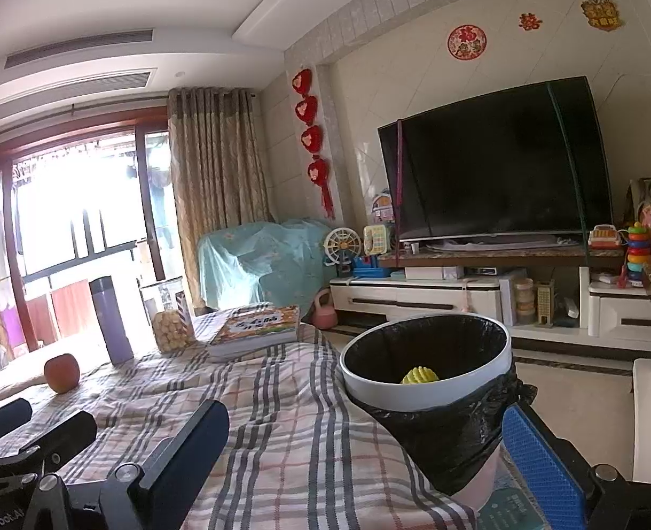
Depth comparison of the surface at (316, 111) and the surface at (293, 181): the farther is the surface at (293, 181).
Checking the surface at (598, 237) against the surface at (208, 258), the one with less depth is the surface at (598, 237).
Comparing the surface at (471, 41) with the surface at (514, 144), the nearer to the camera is the surface at (514, 144).
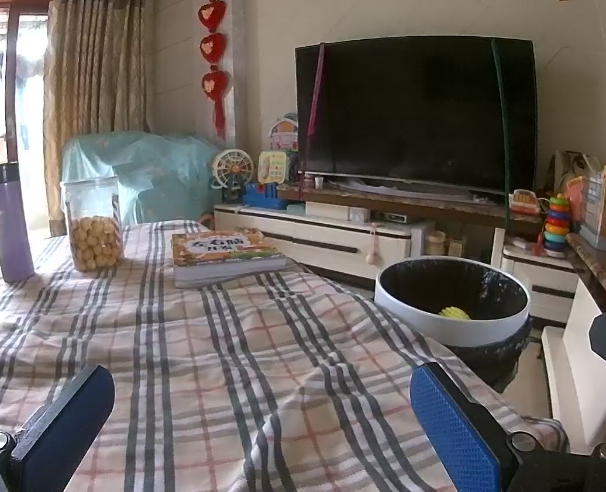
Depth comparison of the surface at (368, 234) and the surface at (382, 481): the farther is the surface at (368, 234).
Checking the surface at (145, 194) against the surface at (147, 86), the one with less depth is the surface at (145, 194).
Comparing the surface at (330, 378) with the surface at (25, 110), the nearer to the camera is the surface at (330, 378).
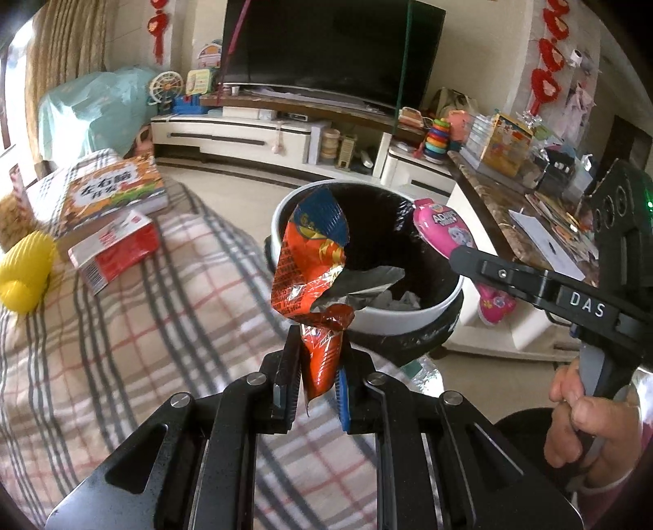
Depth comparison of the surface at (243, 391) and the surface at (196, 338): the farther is the surface at (196, 338).
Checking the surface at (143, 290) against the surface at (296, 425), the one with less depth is the surface at (296, 425).
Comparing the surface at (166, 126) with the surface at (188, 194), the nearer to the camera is the surface at (188, 194).
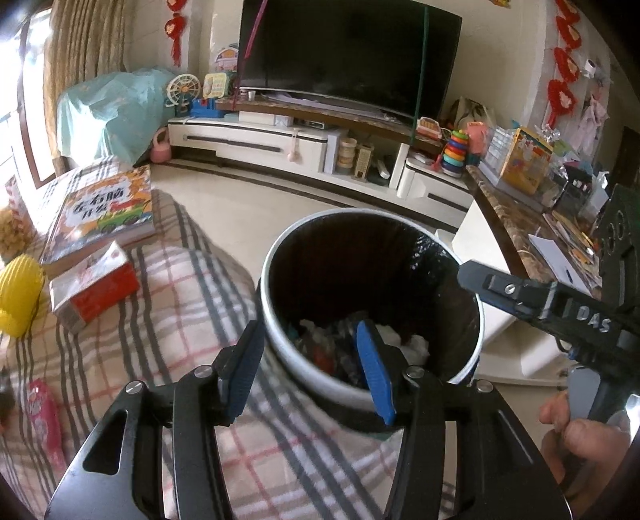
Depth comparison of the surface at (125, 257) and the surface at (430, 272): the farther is the surface at (430, 272).
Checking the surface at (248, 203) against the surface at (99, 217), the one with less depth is the surface at (99, 217).
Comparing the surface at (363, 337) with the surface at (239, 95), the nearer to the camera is the surface at (363, 337).
